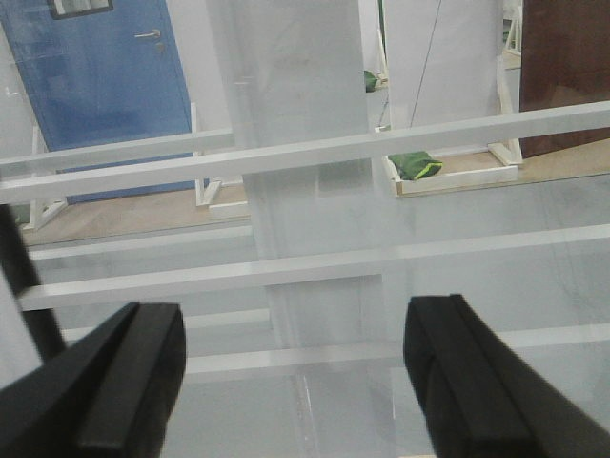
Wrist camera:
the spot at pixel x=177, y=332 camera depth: 11.2 cm
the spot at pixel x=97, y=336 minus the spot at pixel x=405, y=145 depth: -18.6 cm
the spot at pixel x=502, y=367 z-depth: 8.9 cm
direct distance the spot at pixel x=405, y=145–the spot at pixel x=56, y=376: 24.1 cm
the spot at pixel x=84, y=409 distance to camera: 8.2 cm
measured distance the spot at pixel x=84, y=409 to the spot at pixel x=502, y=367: 7.6 cm
